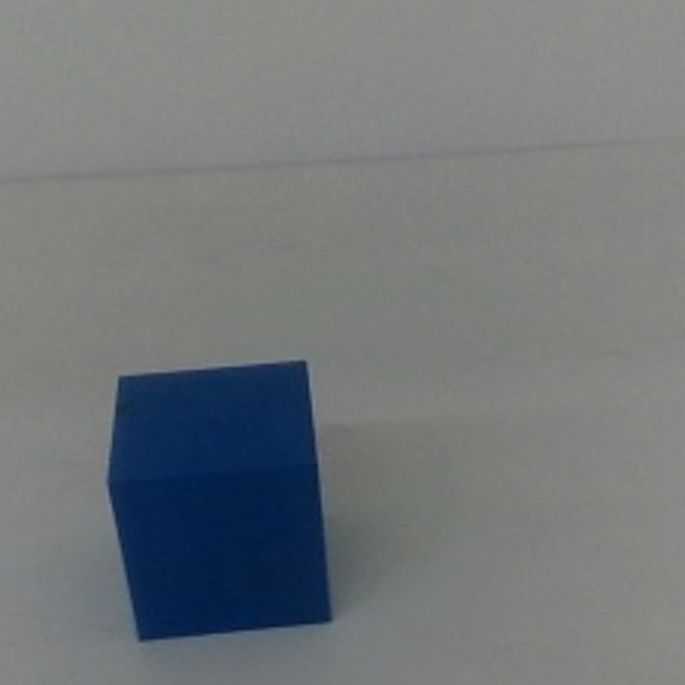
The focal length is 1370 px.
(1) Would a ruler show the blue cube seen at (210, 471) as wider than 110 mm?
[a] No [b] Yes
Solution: a
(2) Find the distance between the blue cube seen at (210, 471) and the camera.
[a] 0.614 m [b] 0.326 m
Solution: b
